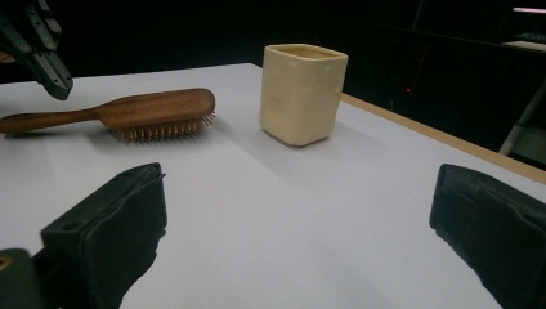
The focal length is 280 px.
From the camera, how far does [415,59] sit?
6.087 feet

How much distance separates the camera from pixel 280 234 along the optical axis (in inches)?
8.87

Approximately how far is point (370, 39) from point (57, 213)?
63.33 inches

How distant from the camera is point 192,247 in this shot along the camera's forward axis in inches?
8.15

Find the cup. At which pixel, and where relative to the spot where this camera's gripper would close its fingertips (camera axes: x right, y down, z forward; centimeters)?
(300, 93), offset (2.3, -7.7, 19.9)

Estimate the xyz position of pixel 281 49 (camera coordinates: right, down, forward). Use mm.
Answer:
(12, -133, 350)

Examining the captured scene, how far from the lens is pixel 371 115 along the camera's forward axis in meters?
0.481

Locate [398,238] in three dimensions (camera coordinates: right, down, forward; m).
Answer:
(0.105, 0.069, 0.231)

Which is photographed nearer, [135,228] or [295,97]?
[135,228]

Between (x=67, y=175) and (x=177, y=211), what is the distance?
0.400ft

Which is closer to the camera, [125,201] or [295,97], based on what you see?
[125,201]

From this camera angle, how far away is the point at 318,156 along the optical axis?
0.338 m

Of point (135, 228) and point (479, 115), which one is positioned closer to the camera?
point (135, 228)

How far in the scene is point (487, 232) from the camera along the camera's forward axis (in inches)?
2.85

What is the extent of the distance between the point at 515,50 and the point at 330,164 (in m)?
0.917

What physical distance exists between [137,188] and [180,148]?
0.873ft

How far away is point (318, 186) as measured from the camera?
0.939 ft

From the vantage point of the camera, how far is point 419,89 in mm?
1868
